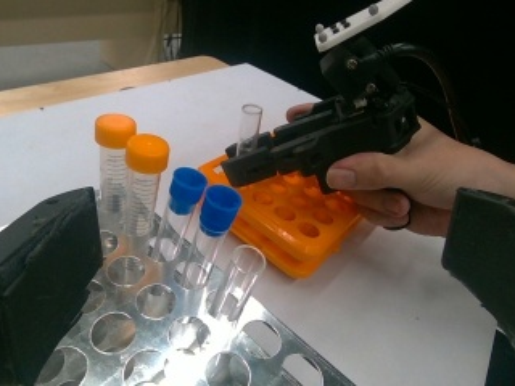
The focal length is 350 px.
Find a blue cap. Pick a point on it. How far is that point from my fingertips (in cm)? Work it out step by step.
Where the fingertips would meet: at (265, 199), depth ~ 11.2 cm
Blue cap: at (221, 205), depth ~ 14.9 cm
Ahead = object depth - fingertip depth = 14.9 - 11.2 = 3.7 cm
Right of the fingertips ~ -1.6 cm
Down from the fingertips ~ 0.3 cm
Total distance = sqrt(ahead**2 + right**2 + down**2) = sqrt(3.7**2 + (-1.6)**2 + 0.3**2) = 4.0 cm
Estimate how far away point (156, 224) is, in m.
0.20
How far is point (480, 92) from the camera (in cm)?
90.3
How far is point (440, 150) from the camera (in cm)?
23.5
